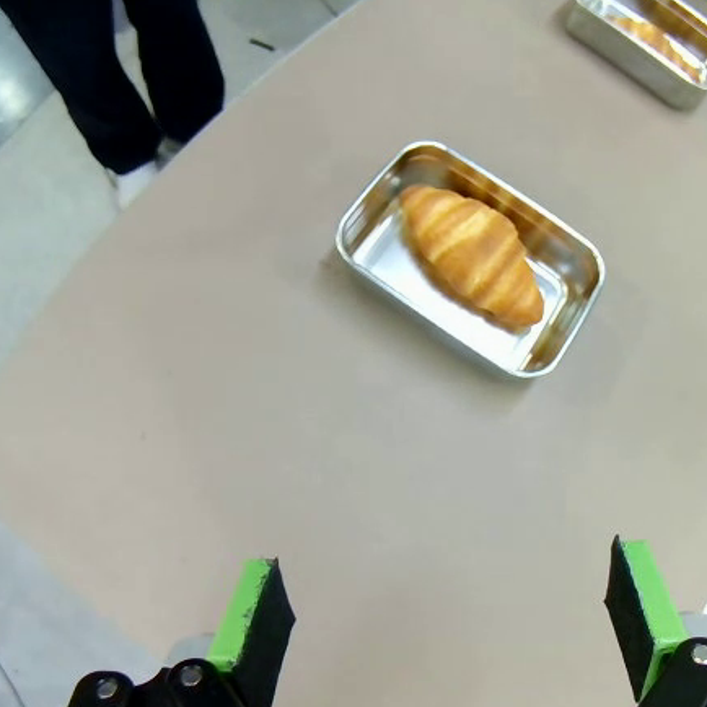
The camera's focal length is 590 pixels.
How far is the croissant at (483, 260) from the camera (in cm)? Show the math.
Physical size ≈ 12.7 cm
Opposite edges: (400, 212), (539, 293)
Size in pixels = √((539 - 400)² + (293 - 212)²) = 161 px
Depth = focal length × physical size / size in pixels = 590 × 12.7 / 161 = 46.5 cm
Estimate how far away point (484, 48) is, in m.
0.533
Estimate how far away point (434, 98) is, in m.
0.508
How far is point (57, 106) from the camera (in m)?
1.378
